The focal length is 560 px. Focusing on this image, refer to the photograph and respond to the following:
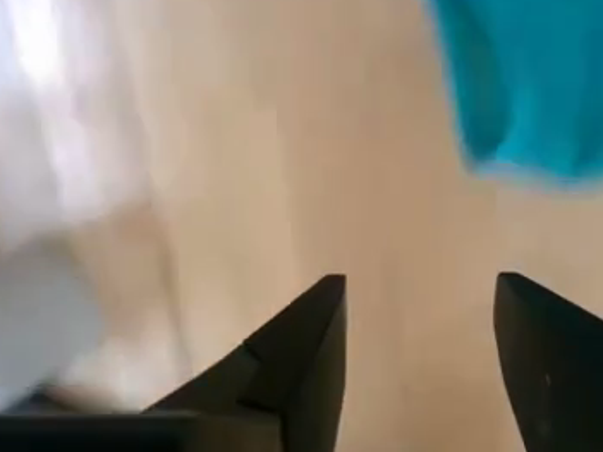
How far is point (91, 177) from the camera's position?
342mm

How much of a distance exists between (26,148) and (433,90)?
11.34 inches

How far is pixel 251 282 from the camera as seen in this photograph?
0.949ft

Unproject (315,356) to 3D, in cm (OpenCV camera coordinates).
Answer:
(0.2, 1.7, 7.3)

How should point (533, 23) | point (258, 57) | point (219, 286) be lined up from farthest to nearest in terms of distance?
point (219, 286), point (258, 57), point (533, 23)

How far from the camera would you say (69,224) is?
37.7 cm

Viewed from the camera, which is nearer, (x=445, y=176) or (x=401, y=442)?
(x=445, y=176)

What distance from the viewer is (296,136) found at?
23.7 centimetres

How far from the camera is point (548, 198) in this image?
180 mm

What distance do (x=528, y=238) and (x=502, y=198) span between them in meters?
0.017

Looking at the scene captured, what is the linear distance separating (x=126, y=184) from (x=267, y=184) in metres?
0.106

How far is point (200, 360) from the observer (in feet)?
1.129

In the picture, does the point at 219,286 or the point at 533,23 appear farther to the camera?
the point at 219,286

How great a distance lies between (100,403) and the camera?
44.6cm

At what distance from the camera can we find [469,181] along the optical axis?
0.196 meters

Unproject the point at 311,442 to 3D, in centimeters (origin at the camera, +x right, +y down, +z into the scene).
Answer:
(0.2, 2.9, 7.4)

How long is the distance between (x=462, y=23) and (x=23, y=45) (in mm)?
274

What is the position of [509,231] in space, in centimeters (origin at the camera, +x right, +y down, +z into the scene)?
(7.5, 0.2, 19.3)

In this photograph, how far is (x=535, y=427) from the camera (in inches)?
3.18

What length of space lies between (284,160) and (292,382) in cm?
18.7

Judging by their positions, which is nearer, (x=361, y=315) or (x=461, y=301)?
(x=461, y=301)

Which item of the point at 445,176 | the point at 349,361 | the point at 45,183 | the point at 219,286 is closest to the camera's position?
the point at 445,176

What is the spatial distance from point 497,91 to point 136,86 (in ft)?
0.633
